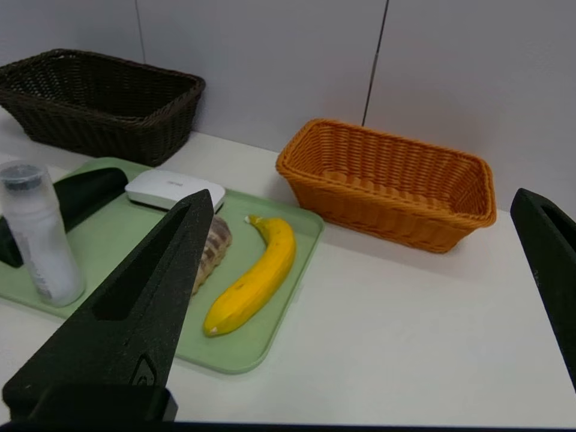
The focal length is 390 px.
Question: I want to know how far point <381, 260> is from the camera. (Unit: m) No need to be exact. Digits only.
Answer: 0.50

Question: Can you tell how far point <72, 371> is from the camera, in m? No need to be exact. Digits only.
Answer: 0.07

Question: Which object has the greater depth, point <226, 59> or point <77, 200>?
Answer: point <226, 59>

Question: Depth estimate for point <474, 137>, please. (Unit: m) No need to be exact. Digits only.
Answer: 0.58

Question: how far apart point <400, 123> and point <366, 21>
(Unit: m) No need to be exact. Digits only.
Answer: 0.16

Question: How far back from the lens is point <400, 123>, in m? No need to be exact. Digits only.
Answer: 0.61

